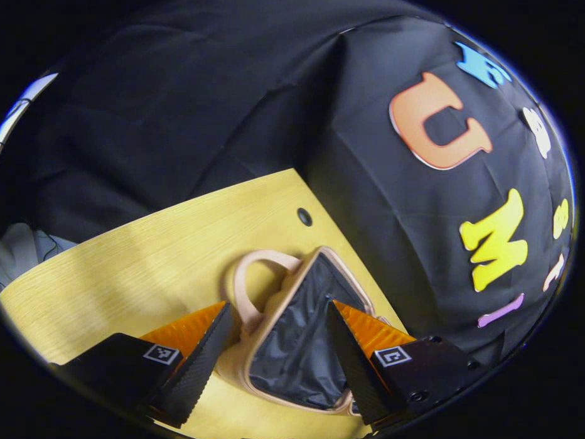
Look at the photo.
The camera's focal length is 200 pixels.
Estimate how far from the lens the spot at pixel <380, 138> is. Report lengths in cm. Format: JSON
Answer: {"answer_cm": 42}
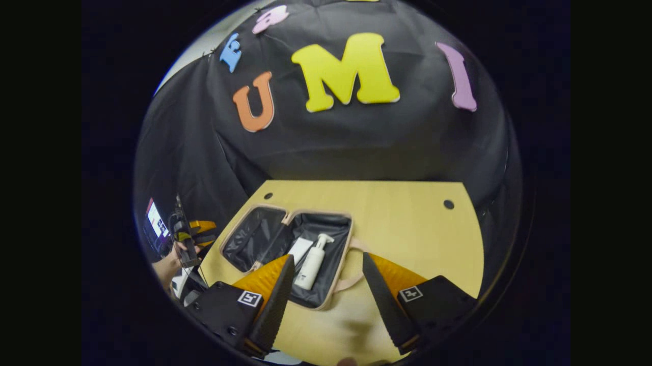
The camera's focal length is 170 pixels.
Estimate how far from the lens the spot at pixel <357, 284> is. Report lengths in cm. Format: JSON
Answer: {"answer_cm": 35}
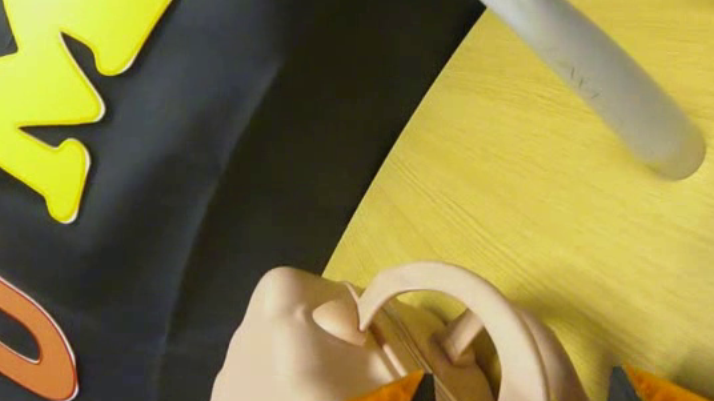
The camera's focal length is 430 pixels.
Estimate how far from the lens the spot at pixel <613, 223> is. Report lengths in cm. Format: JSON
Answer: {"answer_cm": 20}
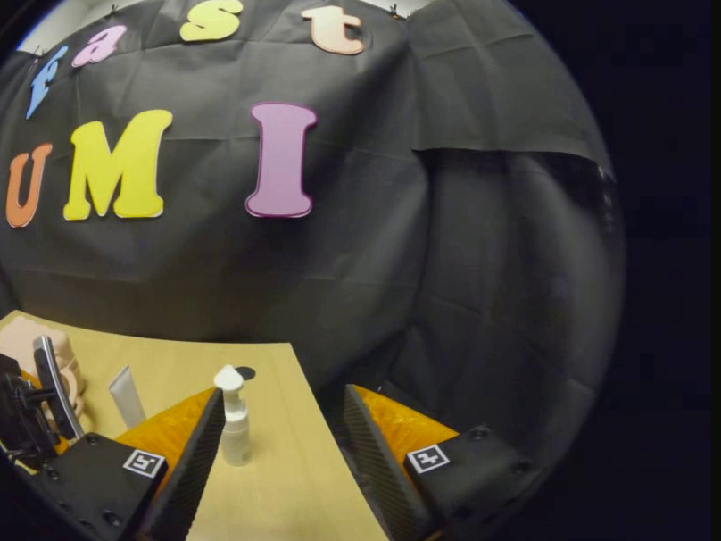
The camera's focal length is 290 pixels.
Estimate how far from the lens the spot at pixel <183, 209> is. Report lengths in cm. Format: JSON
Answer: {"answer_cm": 59}
